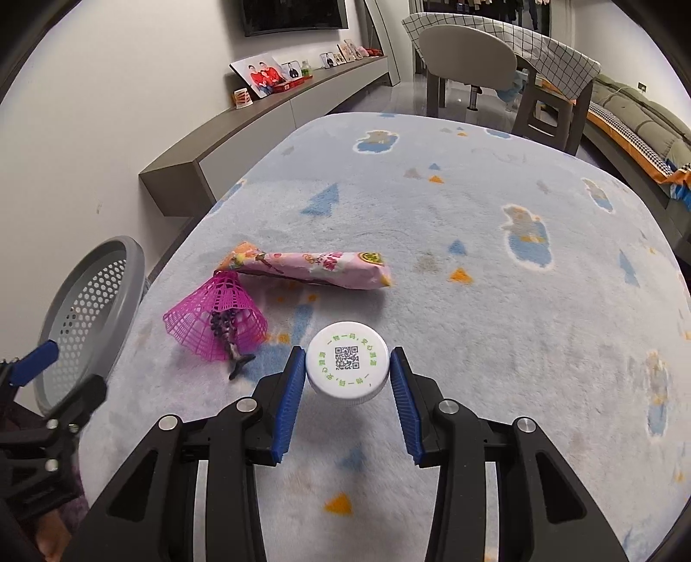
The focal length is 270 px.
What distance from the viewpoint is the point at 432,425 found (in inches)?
2.76

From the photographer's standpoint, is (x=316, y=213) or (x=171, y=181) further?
(x=171, y=181)

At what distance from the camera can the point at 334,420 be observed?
139 millimetres

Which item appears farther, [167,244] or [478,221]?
[167,244]

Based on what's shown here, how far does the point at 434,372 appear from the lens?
0.149 metres

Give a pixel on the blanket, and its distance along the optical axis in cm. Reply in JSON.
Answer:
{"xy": [518, 303], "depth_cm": 16.7}

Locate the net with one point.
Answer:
(216, 326)

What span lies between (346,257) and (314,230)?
76 millimetres

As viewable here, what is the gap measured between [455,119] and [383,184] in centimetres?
190.7

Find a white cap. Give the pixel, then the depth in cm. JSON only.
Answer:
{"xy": [347, 367], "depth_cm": 11.4}

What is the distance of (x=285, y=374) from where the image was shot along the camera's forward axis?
0.094 m

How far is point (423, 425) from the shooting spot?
0.070m

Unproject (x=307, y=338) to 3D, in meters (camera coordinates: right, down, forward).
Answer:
(-0.026, 0.028, 0.171)

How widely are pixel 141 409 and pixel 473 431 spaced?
219 mm

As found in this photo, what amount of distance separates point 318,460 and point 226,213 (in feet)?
0.847

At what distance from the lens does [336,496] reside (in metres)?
0.114

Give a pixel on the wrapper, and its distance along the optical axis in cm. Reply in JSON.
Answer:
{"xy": [311, 269], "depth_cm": 16.9}

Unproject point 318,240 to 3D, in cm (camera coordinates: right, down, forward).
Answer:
(-2.5, -4.6, 22.2)

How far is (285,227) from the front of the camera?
9.34 inches

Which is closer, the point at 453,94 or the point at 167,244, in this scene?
the point at 167,244

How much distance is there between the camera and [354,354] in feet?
0.383

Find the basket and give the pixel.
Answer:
[93,311]
